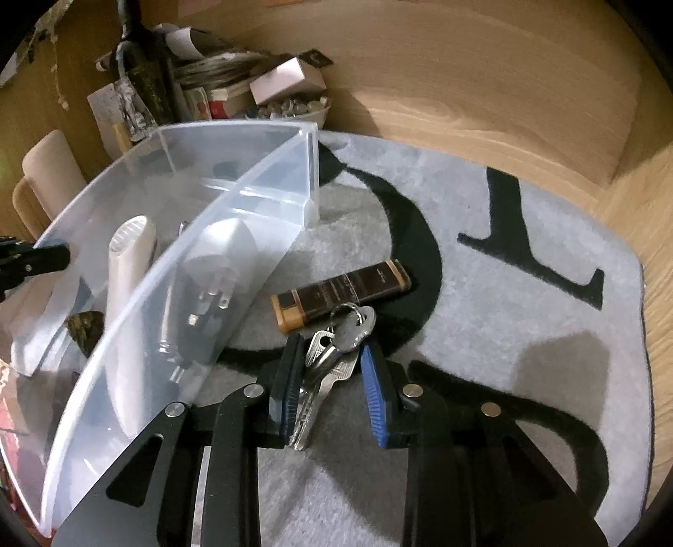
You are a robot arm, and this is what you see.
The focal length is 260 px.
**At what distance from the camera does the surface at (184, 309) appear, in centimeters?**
9.4 centimeters

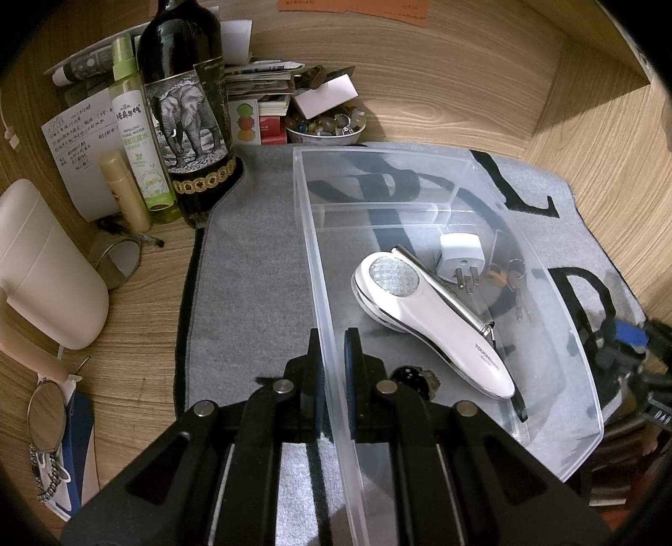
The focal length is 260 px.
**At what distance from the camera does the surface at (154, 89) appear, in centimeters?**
11.4 centimeters

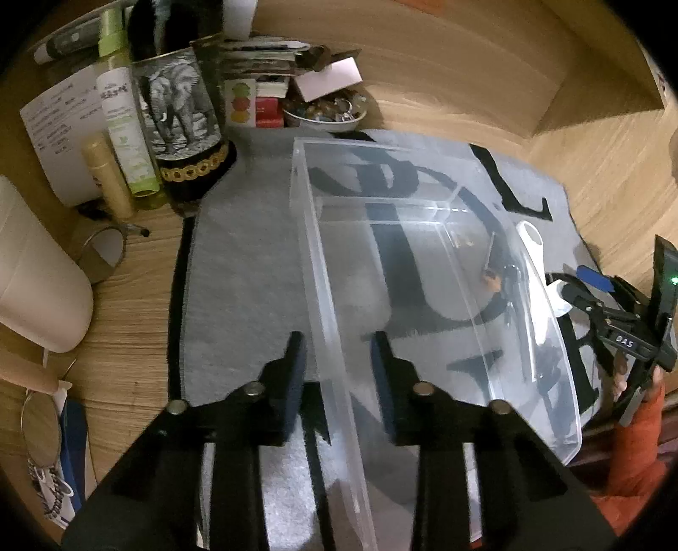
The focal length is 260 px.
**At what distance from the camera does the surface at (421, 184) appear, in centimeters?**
21.7 centimeters

